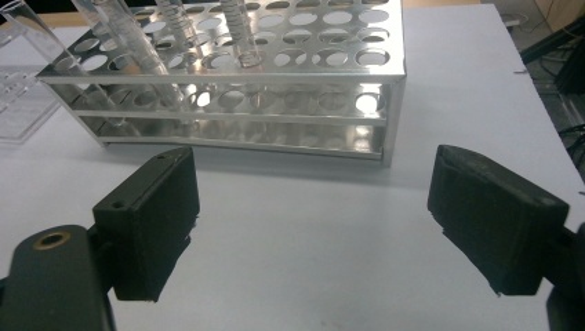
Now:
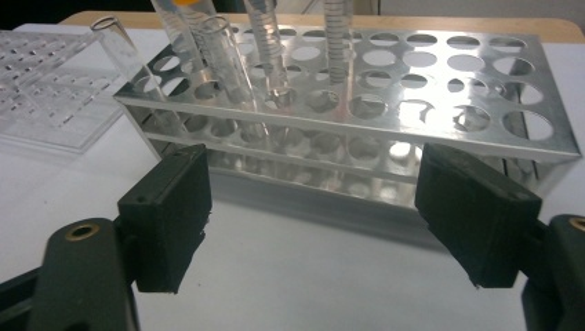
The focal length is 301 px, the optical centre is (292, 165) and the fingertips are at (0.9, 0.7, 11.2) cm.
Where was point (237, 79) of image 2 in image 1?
[147, 51]
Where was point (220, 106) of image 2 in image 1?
[137, 74]
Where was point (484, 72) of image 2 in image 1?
[351, 23]
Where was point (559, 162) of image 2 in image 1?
[394, 82]
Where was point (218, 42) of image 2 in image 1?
[125, 18]
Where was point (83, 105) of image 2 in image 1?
[17, 97]
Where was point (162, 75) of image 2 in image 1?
[81, 54]
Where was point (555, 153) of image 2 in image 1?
[389, 75]
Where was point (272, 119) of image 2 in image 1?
[188, 78]
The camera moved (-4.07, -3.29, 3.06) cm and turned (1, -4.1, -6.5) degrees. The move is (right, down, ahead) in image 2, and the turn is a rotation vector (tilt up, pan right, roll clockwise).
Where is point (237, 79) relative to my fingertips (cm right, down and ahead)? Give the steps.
Same point in image 1: (147, 51)
Lens distortion: small
Without the rotation = (147, 51) rotated by (-1, 4.1, 6.5) degrees = (186, 46)
Parallax in x = 186 - 237 = -51 px
Pixels from centre = 186 - 292 = -106 px
Depth = (focal length · move right - pixels from centre · move ahead) / parallax = (301 · (-4.07) - (-106) · 3.06) / (-51) = (-1225.07 - (-324.36)) / (-51) = -900.71 / (-51) = 17.7 cm
Right of the camera = (x - centre x) · depth / focal length = (237 - 292) · 17.7 / 301 = -3.2 cm
Down from the camera = (y - centre y) · depth / focal length = (79 - 165) · 17.7 / 301 = -5.1 cm
Offset = (right, down, depth) - fingertips = (-3.2, -5.1, 17.7) - (0.9, 0.7, 11.2) = (-4.1, -5.8, 6.5) cm
Would the fingertips close on that exact spot? no
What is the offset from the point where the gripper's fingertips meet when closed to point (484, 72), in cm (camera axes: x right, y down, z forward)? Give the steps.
Same point in image 1: (351, 23)
Lens distortion: small
Without the rotation = (351, 23) rotated by (-1, 4.1, 6.5) degrees = (389, 36)
Parallax in x = 389 - 484 = -95 px
Pixels from centre = 389 - 292 = 97 px
Depth = (focal length · move right - pixels from centre · move ahead) / parallax = (301 · (-4.07) - 97 · 3.06) / (-95) = (-1225.07 - 296.82) / (-95) = -1521.89 / (-95) = 16.0 cm
Right of the camera = (x - centre x) · depth / focal length = (484 - 292) · 16.0 / 301 = 10.2 cm
Down from the camera = (y - centre y) · depth / focal length = (72 - 165) · 16.0 / 301 = -4.9 cm
Offset = (right, down, depth) - fingertips = (10.2, -4.9, 16.0) - (0.9, 0.7, 11.2) = (9.3, -5.6, 4.8) cm
Would the fingertips close on that exact spot? no
